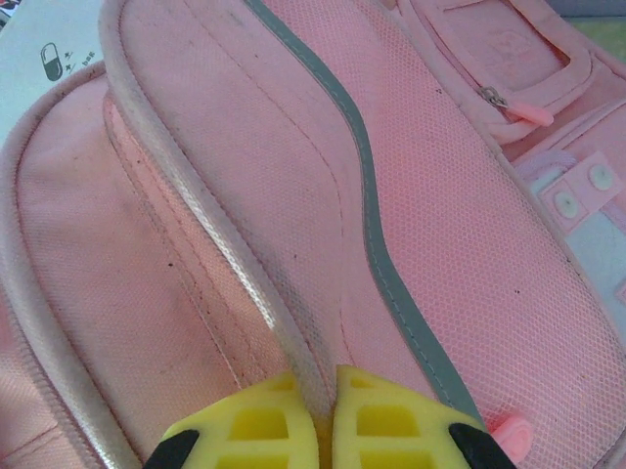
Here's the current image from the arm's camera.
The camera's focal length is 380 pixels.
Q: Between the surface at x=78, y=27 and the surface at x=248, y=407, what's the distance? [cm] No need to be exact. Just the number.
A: 40
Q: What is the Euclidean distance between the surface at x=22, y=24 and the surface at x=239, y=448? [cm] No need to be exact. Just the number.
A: 47
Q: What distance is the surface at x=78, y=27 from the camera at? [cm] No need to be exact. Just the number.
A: 34
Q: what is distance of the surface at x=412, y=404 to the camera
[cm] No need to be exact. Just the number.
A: 7
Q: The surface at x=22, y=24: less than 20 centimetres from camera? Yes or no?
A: No.
